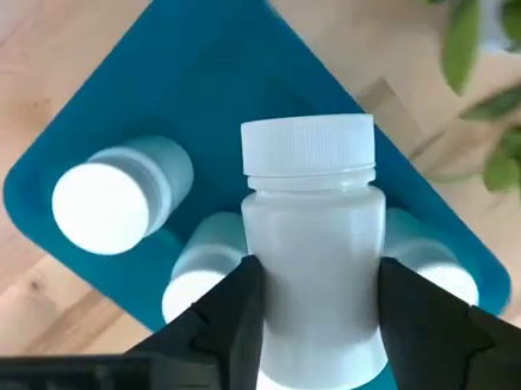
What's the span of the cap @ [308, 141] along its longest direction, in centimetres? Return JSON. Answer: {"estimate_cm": 3.3}
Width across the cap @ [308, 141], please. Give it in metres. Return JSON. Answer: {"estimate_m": 0.014}
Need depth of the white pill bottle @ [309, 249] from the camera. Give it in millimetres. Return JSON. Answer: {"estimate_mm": 92}
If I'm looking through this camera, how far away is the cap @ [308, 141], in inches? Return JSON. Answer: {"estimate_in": 3.5}
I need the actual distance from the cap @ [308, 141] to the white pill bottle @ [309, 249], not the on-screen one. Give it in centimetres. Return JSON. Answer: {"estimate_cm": 2.5}
